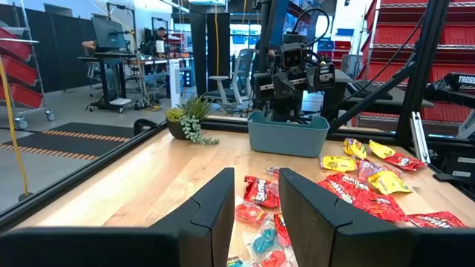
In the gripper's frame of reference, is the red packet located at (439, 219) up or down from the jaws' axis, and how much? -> 19.0 centimeters down
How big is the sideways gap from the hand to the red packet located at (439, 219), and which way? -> 29.6 centimeters to the right
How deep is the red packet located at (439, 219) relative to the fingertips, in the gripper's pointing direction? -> 20.3 centimeters
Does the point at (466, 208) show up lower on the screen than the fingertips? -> yes
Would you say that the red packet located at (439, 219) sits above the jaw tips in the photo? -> no
